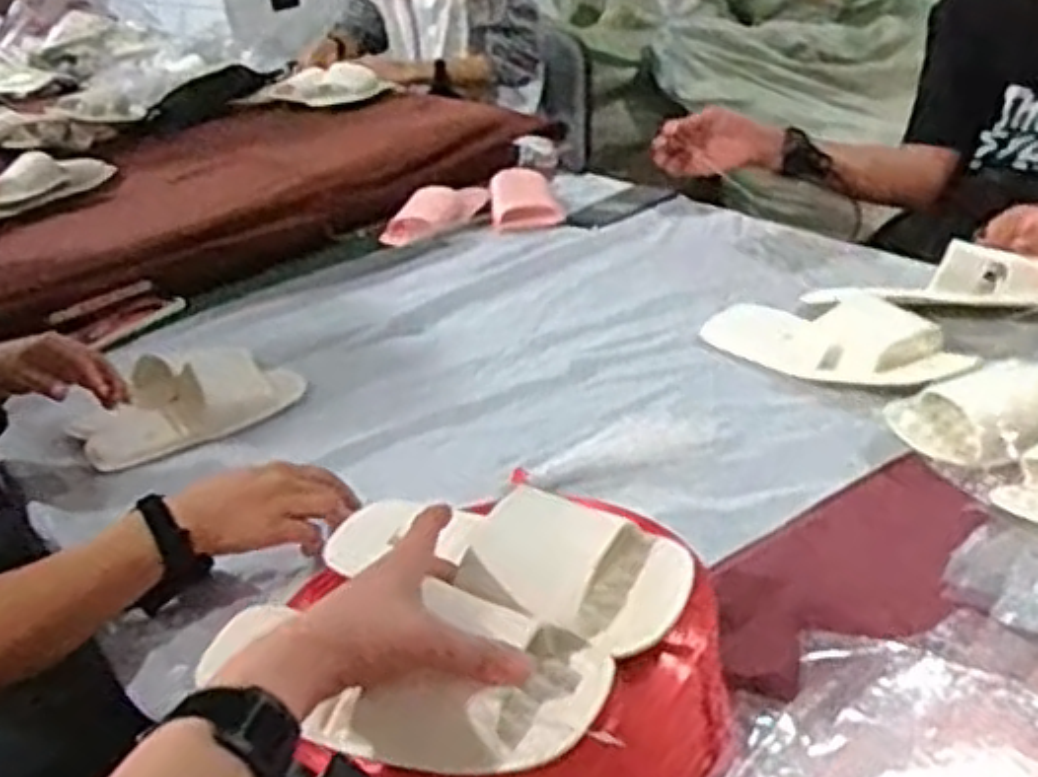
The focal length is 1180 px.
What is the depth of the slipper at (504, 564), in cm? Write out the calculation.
Opposite edges: (360, 509), (686, 606)
Real span across the line of sight ≈ 21.4 cm
Span in the image = sqrt((686 - 360)^2 + (606 - 509)^2) = 340 px
Distance = focal length * real span / span in the image = 1180 * 21.4 / 340 = 74.3 cm
